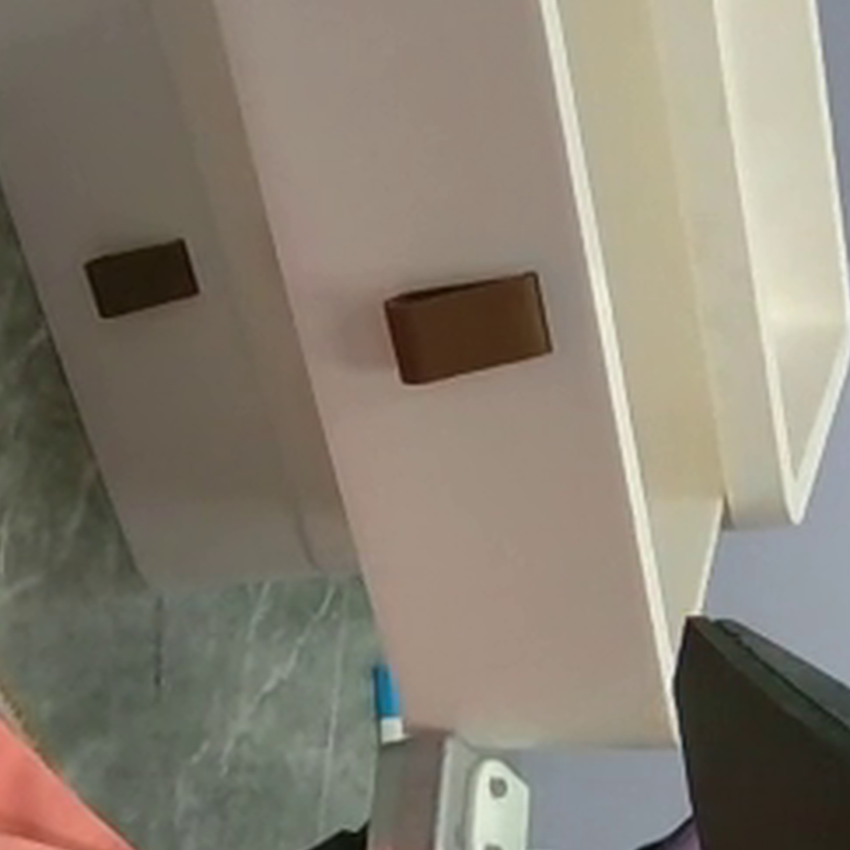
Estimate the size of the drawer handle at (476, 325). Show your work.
True span: about 3.6 cm
Edge pixels: (391, 343), (542, 313)
Apparent span = sqrt((542 - 391)^2 + (343 - 313)^2) = 154 px
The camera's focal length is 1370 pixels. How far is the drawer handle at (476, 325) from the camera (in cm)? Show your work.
Depth = focal length * true span / apparent span = 1370 * 3.6 / 154 = 32.0 cm
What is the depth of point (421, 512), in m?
0.351
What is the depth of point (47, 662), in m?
0.482
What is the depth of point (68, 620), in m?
0.497
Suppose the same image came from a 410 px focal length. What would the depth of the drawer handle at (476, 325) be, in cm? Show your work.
Depth = focal length * true span / apparent span = 410 * 3.6 / 154 = 9.6 cm
